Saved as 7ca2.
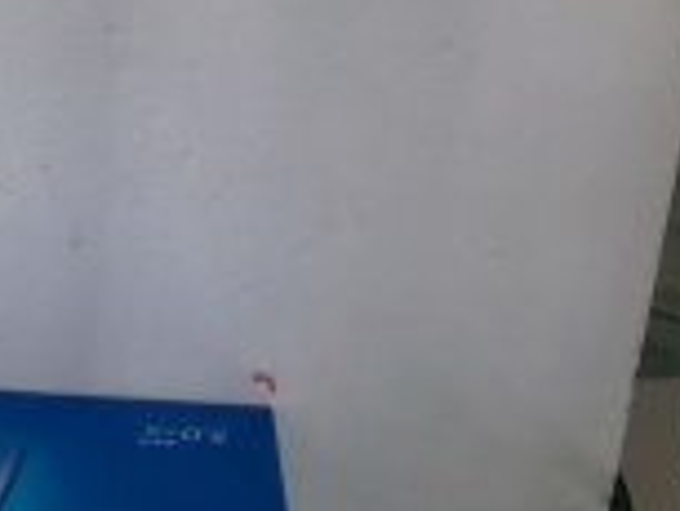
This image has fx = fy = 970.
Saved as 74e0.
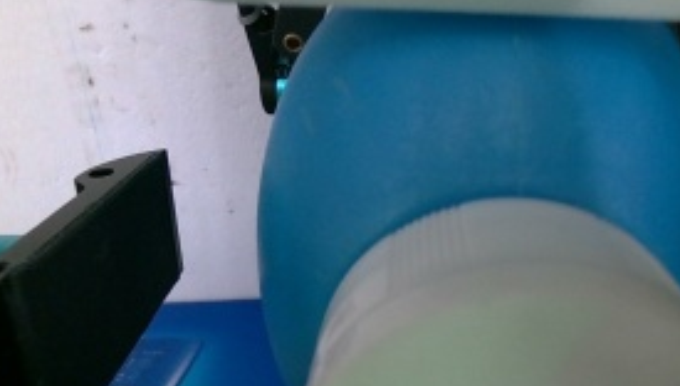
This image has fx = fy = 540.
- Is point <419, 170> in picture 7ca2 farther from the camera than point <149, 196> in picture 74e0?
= Yes
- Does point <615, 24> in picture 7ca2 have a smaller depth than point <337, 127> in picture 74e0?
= No
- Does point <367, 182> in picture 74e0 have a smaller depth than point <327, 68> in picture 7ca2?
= Yes
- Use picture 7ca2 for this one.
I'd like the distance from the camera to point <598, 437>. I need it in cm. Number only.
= 41.3
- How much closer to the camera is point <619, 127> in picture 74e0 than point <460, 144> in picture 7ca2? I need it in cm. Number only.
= 30.9
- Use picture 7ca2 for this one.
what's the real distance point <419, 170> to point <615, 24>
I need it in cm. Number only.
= 8.3
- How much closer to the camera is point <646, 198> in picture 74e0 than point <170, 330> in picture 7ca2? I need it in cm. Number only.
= 31.2
